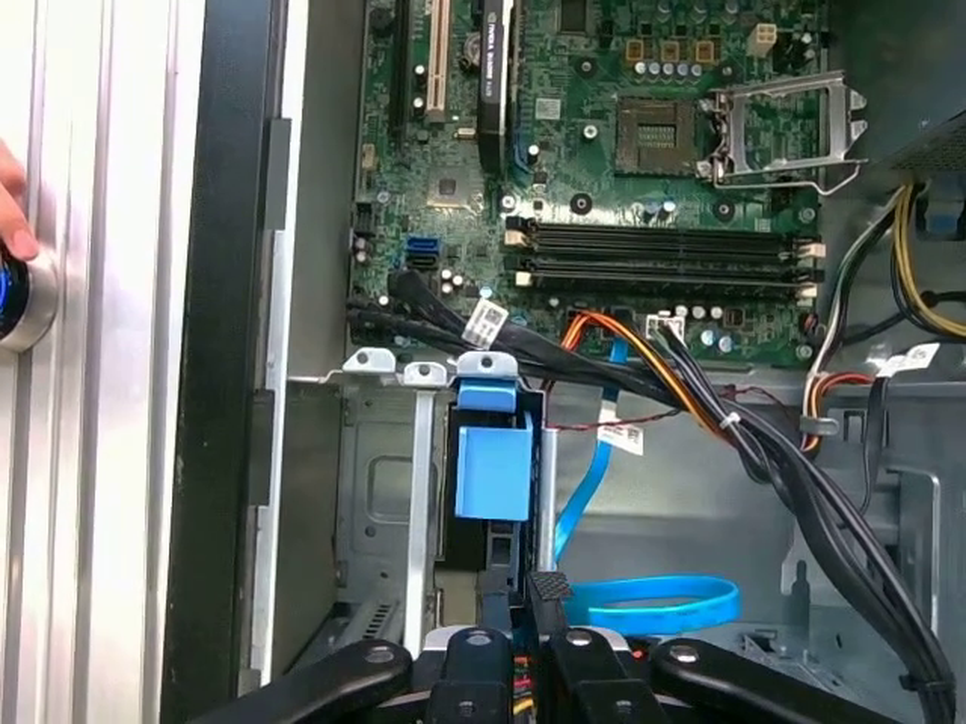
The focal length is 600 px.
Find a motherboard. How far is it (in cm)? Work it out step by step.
Position in the image: (554, 166)
Opposite edges: (358, 166), (816, 184)
Span in the image = sqrt((816 - 358)^2 + (184 - 166)^2) = 458 px
True span: about 23.2 cm
Distance from the camera = focal length * true span / span in the image = 600 * 23.2 / 458 = 30.4 cm
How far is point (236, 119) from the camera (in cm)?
16.1
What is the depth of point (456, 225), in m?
0.32
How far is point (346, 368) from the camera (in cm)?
17.3
